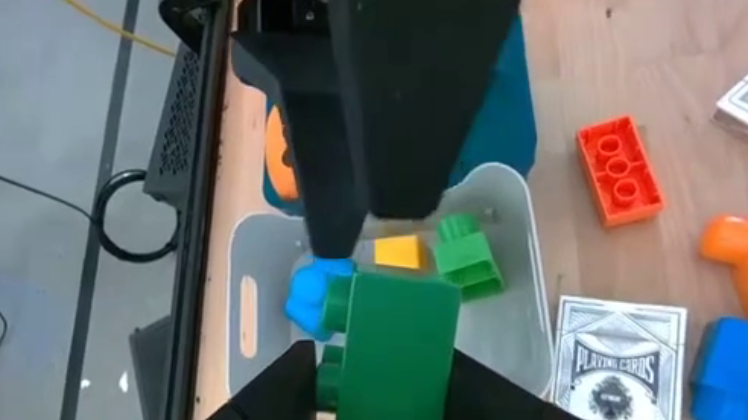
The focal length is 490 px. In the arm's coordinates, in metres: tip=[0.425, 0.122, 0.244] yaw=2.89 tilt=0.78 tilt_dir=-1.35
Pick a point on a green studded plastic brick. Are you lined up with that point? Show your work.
Green studded plastic brick: pixel (394, 364)
Spot straight below the gripper: (364, 355)
Offset right in the picture ≈ 0.013 m
Offset up in the picture ≈ -0.006 m
Picture right, in the arm's axes = (cos(yaw), sin(yaw)) = (cos(2.89), sin(2.89)) = (-0.969, 0.249)
Picture up, in the arm's axes = (-sin(yaw), cos(yaw)) = (-0.249, -0.969)
Move = offset right × picture right + offset up × picture up = 0.013 × (-0.969, 0.249) + (-0.006) × (-0.249, -0.969) = (-0.011, 0.009) m
Goal = tip + move = (0.425, 0.122) + (-0.011, 0.009) = (0.414, 0.131) m
Distance to move = √((-0.011)² + 0.009²) = 0.014 m
Lined up (within 0.02 m)? 0.014 < 0.02, so yes
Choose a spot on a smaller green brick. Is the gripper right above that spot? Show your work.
Smaller green brick: pixel (470, 257)
Spot straight below the gripper: (364, 355)
Offset right in the picture ≈ 0.006 m
Offset up in the picture ≈ 0.081 m
Picture right, in the arm's axes = (cos(yaw), sin(yaw)) = (cos(2.89), sin(2.89)) = (-0.969, 0.249)
Picture up, in the arm's axes = (-sin(yaw), cos(yaw)) = (-0.249, -0.969)
Move = offset right × picture right + offset up × picture up = 0.006 × (-0.969, 0.249) + 0.081 × (-0.249, -0.969) = (-0.026, -0.077) m
Goal = tip + move = (0.425, 0.122) + (-0.026, -0.077) = (0.399, 0.045) m
Distance to move = √((-0.026)² + (-0.077)²) = 0.081 m
Lined up (within 0.02 m)? 0.081 ≥ 0.02, so no
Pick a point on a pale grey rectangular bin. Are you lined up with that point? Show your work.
Pale grey rectangular bin: pixel (516, 320)
Spot straight below the gripper: (364, 355)
Offset right in the picture ≈ 0.024 m
Offset up in the picture ≈ 0.057 m
Picture right, in the arm's axes = (cos(yaw), sin(yaw)) = (cos(2.89), sin(2.89)) = (-0.969, 0.249)
Picture up, in the arm's axes = (-sin(yaw), cos(yaw)) = (-0.249, -0.969)
Move = offset right × picture right + offset up × picture up = 0.024 × (-0.969, 0.249) + 0.057 × (-0.249, -0.969) = (-0.037, -0.049) m
Goal = tip + move = (0.425, 0.122) + (-0.037, -0.049) = (0.388, 0.073) m
Distance to move = √((-0.037)² + (-0.049)²) = 0.061 m
Lined up (within 0.02 m)? 0.061 ≥ 0.02, so no
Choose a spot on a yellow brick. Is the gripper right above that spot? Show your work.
Yellow brick: pixel (399, 253)
Spot straight below the gripper: (364, 355)
Offset right in the picture ≈ -0.044 m, after correcting for the viewing angle (in raw pixels, the point is right of the landing spot)
Offset up in the picture ≈ 0.103 m
Picture right, in the arm's axes = (cos(yaw), sin(yaw)) = (cos(2.89), sin(2.89)) = (-0.969, 0.249)
Picture up, in the arm's axes = (-sin(yaw), cos(yaw)) = (-0.249, -0.969)
Move = offset right × picture right + offset up × picture up = -0.044 × (-0.969, 0.249) + 0.103 × (-0.249, -0.969) = (0.017, -0.111) m
Goal = tip + move = (0.425, 0.122) + (0.017, -0.111) = (0.442, 0.011) m
Distance to move = √(0.017² + (-0.111)²) = 0.112 m
Lined up (within 0.02 m)? 0.112 ≥ 0.02, so no
